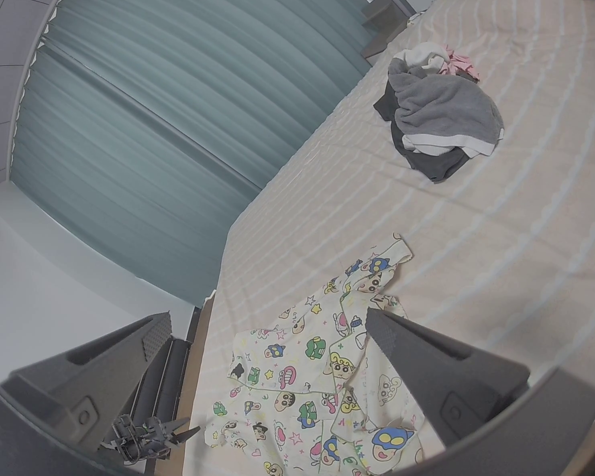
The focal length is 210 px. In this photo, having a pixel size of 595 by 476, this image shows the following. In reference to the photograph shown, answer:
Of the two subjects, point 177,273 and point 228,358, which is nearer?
point 228,358

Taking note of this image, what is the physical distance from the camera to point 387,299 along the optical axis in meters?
0.33

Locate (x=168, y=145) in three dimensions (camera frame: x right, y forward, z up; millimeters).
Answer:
(-945, 1247, 677)

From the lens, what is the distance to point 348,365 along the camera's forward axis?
0.30 metres

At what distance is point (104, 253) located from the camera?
1.65 m

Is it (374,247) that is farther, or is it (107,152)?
(107,152)

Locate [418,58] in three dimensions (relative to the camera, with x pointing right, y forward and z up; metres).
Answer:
(0.321, 0.366, 0.418)

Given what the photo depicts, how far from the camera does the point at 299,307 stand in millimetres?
506

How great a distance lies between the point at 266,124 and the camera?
132.2cm

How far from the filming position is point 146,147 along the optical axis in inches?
47.81

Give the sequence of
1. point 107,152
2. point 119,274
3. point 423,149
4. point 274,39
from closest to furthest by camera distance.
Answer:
point 423,149
point 274,39
point 107,152
point 119,274

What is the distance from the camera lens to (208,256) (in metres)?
1.91

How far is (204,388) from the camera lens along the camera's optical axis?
1.975 ft

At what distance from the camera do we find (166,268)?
1.91 meters

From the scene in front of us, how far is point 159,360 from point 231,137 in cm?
211.1

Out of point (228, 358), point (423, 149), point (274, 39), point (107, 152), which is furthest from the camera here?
point (107, 152)

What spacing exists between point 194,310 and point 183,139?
1960 millimetres

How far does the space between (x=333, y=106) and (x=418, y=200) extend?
1.27 meters

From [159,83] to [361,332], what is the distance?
1.72m

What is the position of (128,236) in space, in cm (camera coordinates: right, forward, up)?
(-162.9, 161.4, -2.7)

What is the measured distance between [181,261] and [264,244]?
1463 mm

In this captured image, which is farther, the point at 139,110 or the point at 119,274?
the point at 119,274

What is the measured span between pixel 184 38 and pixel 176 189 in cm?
114.9
